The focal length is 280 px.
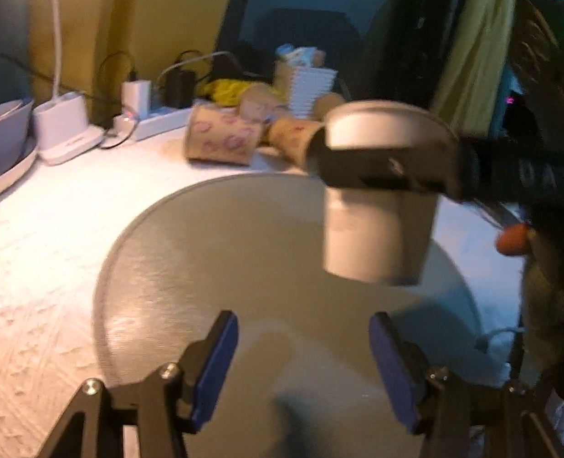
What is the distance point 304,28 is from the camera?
613 mm

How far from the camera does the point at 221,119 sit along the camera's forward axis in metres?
0.297

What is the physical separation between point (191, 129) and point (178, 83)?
18.3 cm

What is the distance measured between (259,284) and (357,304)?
71 mm

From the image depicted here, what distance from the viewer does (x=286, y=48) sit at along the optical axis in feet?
1.594

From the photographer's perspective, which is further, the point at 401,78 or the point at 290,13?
the point at 401,78

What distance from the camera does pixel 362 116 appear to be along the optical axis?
0.113 metres

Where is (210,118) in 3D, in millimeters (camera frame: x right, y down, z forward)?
(-82, -126, 291)

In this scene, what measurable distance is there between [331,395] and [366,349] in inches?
1.61

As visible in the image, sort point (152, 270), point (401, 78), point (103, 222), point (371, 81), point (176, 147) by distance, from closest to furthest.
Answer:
point (152, 270) < point (103, 222) < point (176, 147) < point (401, 78) < point (371, 81)

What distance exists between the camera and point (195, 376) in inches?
2.83

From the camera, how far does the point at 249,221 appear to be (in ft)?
0.799

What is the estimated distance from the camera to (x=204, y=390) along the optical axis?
0.071 meters

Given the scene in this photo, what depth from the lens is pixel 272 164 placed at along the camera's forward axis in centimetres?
35.6

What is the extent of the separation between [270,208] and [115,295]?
160 mm

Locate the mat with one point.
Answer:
[193, 282]

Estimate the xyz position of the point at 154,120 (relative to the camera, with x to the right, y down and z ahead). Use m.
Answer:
(-0.196, -0.167, 0.370)

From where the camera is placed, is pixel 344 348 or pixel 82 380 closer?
pixel 82 380
